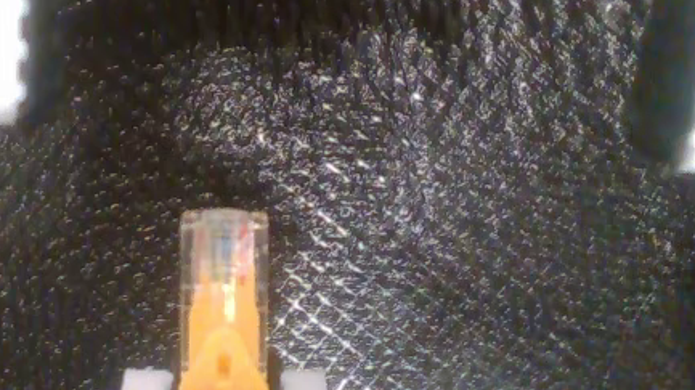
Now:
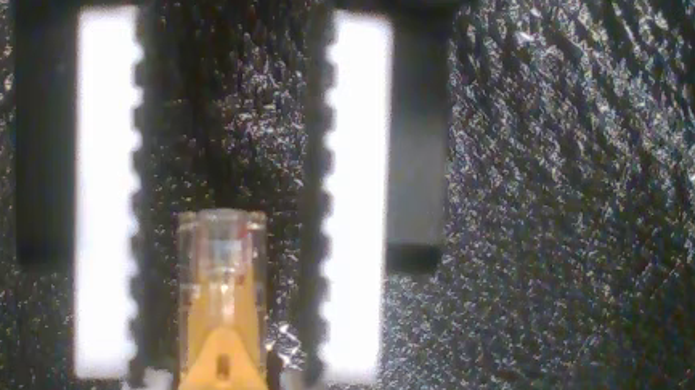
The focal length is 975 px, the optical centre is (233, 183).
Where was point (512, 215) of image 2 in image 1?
[575, 170]
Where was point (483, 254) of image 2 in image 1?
[544, 209]
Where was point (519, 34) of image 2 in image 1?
out of view
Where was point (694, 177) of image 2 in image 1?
out of view
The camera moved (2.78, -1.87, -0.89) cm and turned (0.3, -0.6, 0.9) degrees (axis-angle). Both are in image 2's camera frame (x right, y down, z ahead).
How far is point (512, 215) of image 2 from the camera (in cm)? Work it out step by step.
In image 1: (575, 170)
Lens distortion: small
Corrected for the turn = (575, 170) rotated by (-0.3, 0.6, -0.9) degrees = (586, 170)
Disparity in x = 586 - 512 = 74 px
Pixels from centre = 586 - 233 = 353 px
Depth = (focal length * move right - pixels from centre * move ahead) / disparity = (975 * 2.78 - 353 * (-0.89)) / 74 = (2710.5 - (-314.17)) / 74 = 3024.67 / 74 = 40.9 cm
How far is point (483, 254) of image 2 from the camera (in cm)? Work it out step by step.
In image 1: (544, 209)
Lens distortion: small
Corrected for the turn = (544, 209) rotated by (-0.3, 0.6, -0.9) degrees = (556, 209)
Disparity in x = 556 - 483 = 73 px
Pixels from centre = 556 - 233 = 323 px
Depth = (focal length * move right - pixels from centre * move ahead) / disparity = (975 * 2.78 - 323 * (-0.89)) / 73 = (2710.5 - (-287.47)) / 73 = 2997.97 / 73 = 41.1 cm
